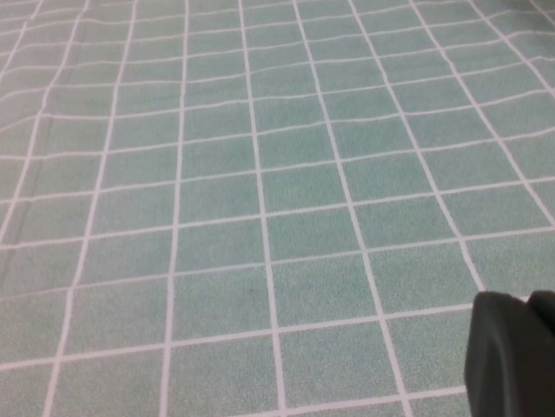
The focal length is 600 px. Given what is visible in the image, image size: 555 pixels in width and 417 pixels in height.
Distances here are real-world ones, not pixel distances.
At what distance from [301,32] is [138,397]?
30.6cm

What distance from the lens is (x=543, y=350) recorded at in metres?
0.086

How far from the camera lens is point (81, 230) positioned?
0.308m

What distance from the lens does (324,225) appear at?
11.70 inches

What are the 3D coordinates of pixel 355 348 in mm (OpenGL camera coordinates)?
(32, -57, -244)

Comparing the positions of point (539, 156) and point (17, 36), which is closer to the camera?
point (539, 156)

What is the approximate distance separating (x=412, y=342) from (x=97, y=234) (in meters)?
0.163

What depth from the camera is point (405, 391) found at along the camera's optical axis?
22.8 centimetres

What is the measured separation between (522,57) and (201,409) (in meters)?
0.313

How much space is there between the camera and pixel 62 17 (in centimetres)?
50.7

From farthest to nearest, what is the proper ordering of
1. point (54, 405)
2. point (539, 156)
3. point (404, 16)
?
1. point (404, 16)
2. point (539, 156)
3. point (54, 405)

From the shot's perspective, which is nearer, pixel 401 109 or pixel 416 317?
pixel 416 317

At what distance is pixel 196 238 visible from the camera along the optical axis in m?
0.298

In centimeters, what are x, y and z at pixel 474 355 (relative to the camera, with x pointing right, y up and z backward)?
(3.5, -2.6, -10.6)

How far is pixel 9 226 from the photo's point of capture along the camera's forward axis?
31.4cm

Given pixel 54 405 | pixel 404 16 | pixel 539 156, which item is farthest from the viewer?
pixel 404 16

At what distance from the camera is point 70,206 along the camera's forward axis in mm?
324

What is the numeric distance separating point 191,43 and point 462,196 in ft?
0.808

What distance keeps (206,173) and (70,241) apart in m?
0.081

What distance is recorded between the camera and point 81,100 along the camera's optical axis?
40.4 cm

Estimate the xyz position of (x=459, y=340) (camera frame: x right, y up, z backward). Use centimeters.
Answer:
(7.3, -5.3, -24.2)

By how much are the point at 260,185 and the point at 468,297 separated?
124 millimetres

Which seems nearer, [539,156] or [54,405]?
[54,405]
